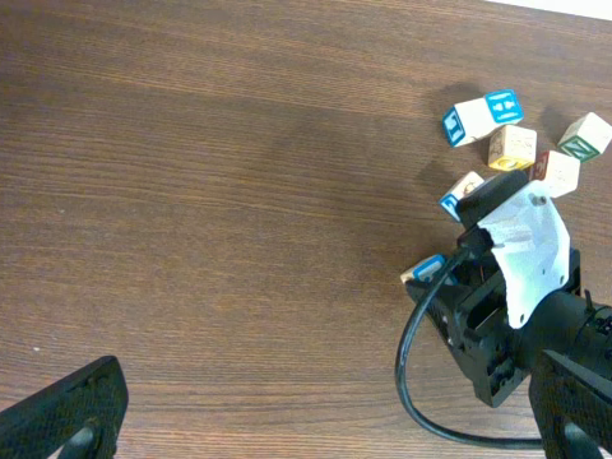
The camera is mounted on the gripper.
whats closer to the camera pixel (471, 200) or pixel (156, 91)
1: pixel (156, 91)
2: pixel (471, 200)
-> 2
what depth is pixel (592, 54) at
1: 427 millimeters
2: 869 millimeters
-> 1
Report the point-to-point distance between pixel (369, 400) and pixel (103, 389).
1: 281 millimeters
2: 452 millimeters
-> 1
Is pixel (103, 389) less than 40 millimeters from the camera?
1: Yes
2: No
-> 2
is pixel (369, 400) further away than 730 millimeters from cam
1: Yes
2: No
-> 2
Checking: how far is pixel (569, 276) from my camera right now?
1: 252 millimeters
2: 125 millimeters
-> 1
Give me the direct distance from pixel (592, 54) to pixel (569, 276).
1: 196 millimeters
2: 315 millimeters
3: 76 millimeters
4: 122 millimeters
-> 2
